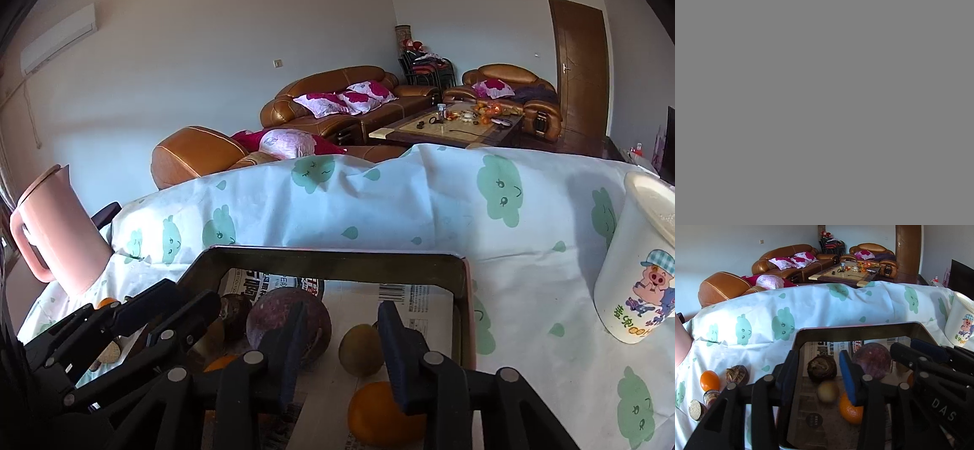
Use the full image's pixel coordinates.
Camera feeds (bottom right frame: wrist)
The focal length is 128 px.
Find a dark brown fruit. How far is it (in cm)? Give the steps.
Pixel: (821, 367)
Edge pixels: (807, 372), (836, 364)
Span in the image = sqrt((836 - 807)^2 + (372 - 364)^2) = 30 px
Actual span: about 3.8 cm
Depth = focal length * actual span / span in the image = 128 * 3.8 / 30 = 16.2 cm
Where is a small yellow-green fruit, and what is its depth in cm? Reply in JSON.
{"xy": [827, 392], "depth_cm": 12.7}
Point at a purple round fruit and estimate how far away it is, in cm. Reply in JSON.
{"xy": [873, 358], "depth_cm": 12.3}
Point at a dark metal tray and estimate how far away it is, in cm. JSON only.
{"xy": [798, 339], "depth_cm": 17.4}
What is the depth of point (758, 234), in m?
2.020
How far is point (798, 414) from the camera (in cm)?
11.7
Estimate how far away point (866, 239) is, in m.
3.274
